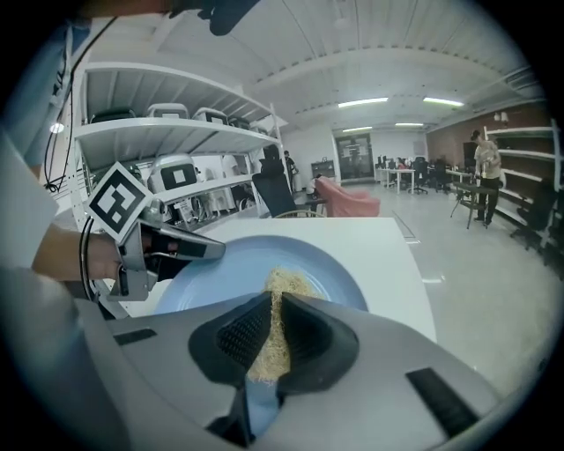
**Question:** hey which is further back, the plate at (220, 272) or the spot at pixel (320, 127)
**Answer:** The spot at pixel (320, 127).

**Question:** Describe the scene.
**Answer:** A gripper with black fingers holds a tan, rough-textured item over a blue plate on a white table, while another gripper with a black-and-white marker reaches in from the left. Behind are white shelves holding several devices, a pink armchair and office chairs. A person stands near more shelves on the right of the large, bright room.

**Question:** Need the closer of the spot at pixel (238, 160) and the spot at pixel (180, 233) to the camera.
**Answer:** The spot at pixel (180, 233).

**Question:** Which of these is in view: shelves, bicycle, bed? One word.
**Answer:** Shelves

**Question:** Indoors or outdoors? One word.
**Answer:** Indoors

**Question:** What's the distance to the spot at pixel (359, 174) from the camera position (m)?
**Answer:** About 4.86 metres.

